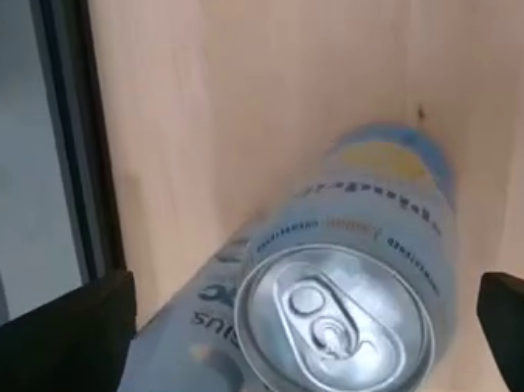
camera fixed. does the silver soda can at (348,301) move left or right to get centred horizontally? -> left
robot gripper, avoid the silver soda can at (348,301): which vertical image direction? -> up
